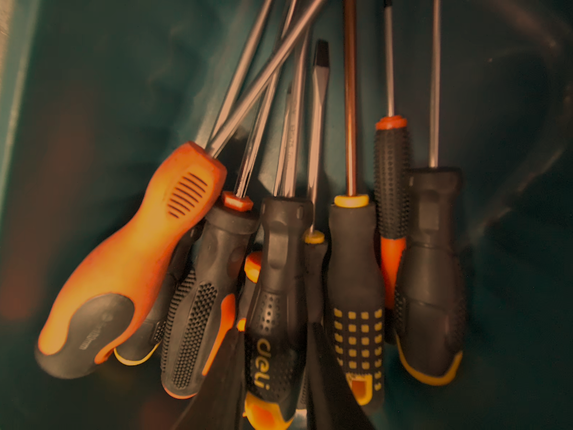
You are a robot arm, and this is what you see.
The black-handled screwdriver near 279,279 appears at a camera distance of 9.0 cm.
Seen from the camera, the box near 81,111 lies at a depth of 6.7 cm.
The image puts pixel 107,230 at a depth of 9.5 cm.
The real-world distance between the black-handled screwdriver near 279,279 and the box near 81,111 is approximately 8.1 cm.
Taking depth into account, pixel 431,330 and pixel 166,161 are 11.4 cm apart.
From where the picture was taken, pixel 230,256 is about 10.3 cm away.
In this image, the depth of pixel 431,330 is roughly 9.5 cm.
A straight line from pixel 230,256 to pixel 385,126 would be 8.0 cm long.
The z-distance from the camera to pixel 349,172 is 10.5 cm.
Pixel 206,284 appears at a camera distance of 10.3 cm.
